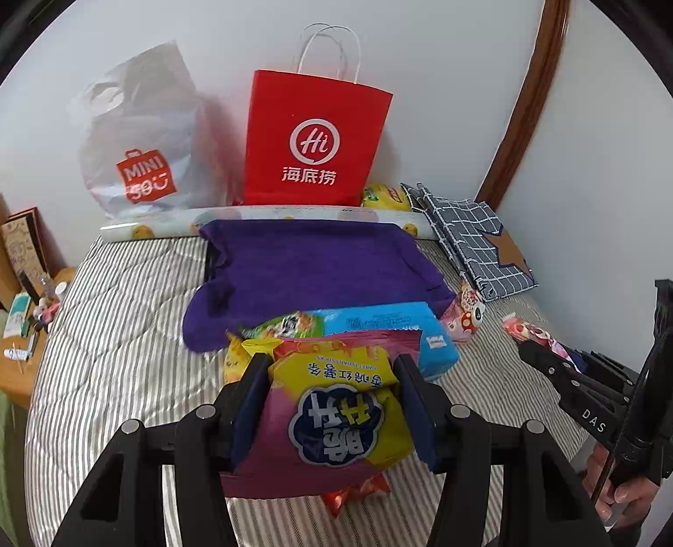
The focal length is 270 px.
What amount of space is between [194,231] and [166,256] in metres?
0.061

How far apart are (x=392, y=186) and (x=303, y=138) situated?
310mm

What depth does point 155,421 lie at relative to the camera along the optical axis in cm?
18.1

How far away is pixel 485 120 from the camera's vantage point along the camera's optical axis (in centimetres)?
56.1

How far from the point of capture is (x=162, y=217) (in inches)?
14.01

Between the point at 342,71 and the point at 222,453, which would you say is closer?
the point at 222,453

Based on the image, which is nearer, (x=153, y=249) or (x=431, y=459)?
(x=431, y=459)

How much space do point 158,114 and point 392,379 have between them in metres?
0.408

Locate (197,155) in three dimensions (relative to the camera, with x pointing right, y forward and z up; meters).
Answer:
(-0.211, 0.347, 0.184)

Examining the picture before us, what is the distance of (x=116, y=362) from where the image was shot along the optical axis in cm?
20.9

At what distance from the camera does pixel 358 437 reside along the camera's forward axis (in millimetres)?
86

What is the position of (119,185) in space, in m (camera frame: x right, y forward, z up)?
(-0.347, 0.312, 0.150)

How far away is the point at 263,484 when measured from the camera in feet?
0.256

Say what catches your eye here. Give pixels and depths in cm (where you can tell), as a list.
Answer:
- striped bed (116, 336): 23.2 cm
- wooden bedside table (10, 375)
- purple towel (315, 261): 40.9 cm
- white Miniso bag (147, 139): 27.9 cm
- green snack bag (288, 325): 23.0 cm
- red paper bag (312, 139): 41.4 cm

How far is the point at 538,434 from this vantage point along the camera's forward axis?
0.053 m

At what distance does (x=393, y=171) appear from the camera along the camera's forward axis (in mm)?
622

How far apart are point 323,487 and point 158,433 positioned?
0.068 metres

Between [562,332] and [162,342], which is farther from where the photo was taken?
[562,332]
